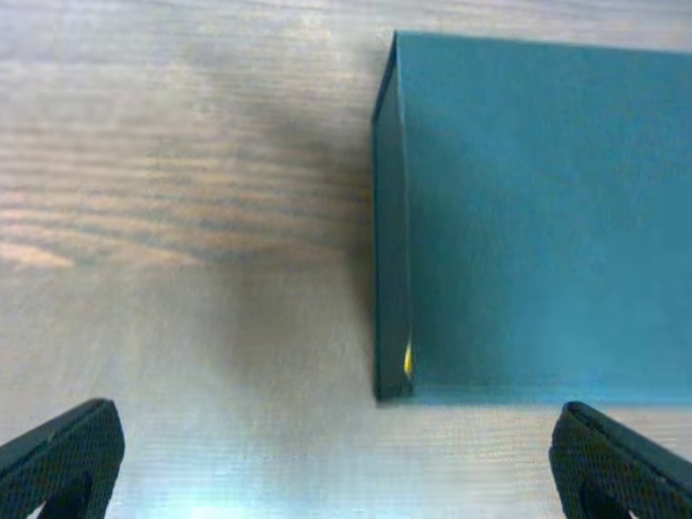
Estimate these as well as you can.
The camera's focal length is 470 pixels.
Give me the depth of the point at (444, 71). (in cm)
23.4 cm

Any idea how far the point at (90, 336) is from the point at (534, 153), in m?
0.249 m

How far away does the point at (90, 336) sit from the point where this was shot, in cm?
25.2 cm

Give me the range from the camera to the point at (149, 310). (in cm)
26.0 cm

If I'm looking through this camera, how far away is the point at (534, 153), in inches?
8.8 in

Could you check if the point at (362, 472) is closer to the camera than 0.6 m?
Yes

